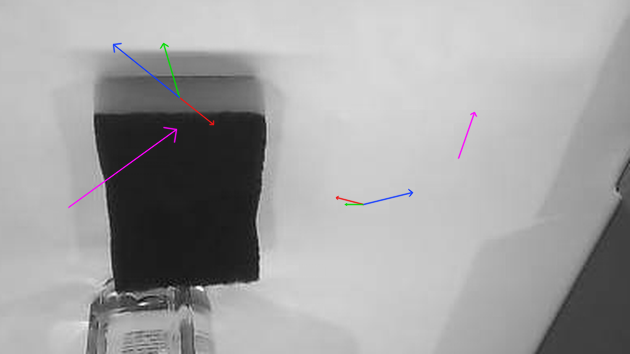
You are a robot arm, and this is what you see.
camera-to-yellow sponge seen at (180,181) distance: 322 millimeters.
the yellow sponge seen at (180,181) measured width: 67 millimeters.
